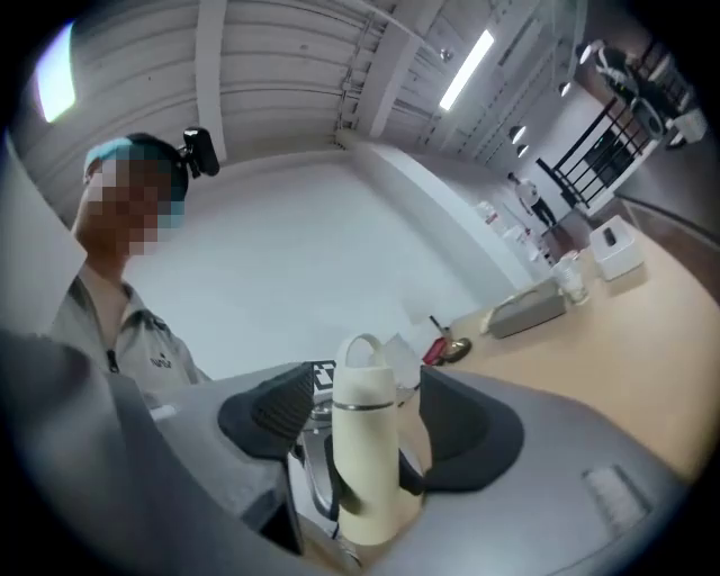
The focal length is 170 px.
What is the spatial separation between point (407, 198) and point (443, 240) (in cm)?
48.1

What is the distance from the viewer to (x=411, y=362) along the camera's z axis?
64.6cm

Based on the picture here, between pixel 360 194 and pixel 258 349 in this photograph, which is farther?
pixel 360 194

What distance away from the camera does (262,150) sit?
113.2 centimetres

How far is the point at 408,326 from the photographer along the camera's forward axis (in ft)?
3.004

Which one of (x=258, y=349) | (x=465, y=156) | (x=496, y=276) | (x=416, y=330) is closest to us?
(x=258, y=349)

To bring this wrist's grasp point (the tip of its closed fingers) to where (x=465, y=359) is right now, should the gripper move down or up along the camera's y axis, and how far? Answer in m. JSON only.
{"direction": "down", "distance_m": 0.226}

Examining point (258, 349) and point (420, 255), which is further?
point (420, 255)

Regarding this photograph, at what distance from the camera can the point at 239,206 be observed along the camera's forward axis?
37.46 inches

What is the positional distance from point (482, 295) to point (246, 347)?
1604 millimetres

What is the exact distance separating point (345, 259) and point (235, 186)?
1.079 meters

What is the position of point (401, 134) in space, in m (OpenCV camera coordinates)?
(0.550, -2.301, 2.104)

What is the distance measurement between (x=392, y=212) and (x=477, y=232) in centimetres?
73.3

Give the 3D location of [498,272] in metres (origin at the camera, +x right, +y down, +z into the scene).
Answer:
(1.004, -0.076, 1.085)

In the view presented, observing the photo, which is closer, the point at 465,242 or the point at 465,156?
the point at 465,242

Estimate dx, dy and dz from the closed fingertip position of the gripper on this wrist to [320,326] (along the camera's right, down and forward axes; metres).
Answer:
(-0.209, 0.156, 0.672)

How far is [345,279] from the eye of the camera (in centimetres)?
93.9

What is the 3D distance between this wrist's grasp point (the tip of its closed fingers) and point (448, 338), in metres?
0.647

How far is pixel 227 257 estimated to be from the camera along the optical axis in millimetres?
781

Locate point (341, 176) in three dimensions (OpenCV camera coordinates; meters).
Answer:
(-0.226, -1.006, 1.435)

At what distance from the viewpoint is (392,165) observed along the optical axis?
4.403ft

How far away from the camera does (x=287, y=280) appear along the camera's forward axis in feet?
2.736

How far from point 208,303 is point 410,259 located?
48.27 inches

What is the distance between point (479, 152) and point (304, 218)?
5627 millimetres

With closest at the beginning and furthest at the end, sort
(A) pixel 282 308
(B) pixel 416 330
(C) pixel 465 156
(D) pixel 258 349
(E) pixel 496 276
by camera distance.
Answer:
(D) pixel 258 349 → (A) pixel 282 308 → (B) pixel 416 330 → (E) pixel 496 276 → (C) pixel 465 156

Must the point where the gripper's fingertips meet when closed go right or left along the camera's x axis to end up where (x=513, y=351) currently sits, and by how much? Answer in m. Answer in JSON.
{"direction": "right", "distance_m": 0.422}

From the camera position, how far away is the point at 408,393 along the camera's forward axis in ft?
1.978
